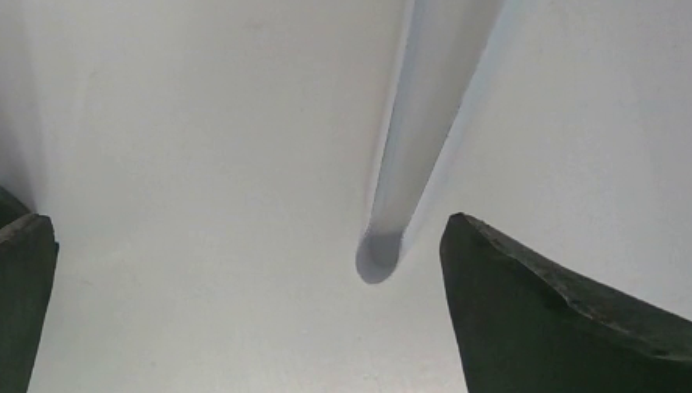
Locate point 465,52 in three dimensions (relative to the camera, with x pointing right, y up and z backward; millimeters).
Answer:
(46, 57, -269)

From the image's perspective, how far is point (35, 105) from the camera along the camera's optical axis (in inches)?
12.58

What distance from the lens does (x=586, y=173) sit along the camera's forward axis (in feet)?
0.872

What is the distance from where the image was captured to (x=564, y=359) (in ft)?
0.321

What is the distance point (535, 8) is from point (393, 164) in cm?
8.1

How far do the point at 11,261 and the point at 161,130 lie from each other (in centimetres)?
19.7

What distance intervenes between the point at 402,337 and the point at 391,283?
0.92 inches

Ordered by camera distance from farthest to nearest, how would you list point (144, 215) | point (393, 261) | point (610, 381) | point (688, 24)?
point (144, 215) > point (393, 261) > point (688, 24) > point (610, 381)

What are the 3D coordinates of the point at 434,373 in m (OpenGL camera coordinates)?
(0.035, -0.073, -0.290)

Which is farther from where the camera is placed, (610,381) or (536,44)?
(536,44)

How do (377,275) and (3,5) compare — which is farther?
(3,5)

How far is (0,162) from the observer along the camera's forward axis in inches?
12.95

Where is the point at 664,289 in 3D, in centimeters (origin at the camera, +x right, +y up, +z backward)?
(11.5, -3.3, -26.6)

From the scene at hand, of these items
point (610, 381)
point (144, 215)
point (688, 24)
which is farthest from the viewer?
point (144, 215)

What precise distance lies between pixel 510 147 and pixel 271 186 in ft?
0.329

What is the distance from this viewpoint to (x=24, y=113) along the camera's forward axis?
1.054ft

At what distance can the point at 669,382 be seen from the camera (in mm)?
76

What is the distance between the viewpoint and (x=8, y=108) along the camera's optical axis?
1.061 ft

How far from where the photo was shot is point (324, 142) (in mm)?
287

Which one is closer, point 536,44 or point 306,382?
point 536,44

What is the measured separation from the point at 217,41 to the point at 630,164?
17.3cm

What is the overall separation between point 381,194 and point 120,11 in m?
0.148

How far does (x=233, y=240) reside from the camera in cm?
30.4
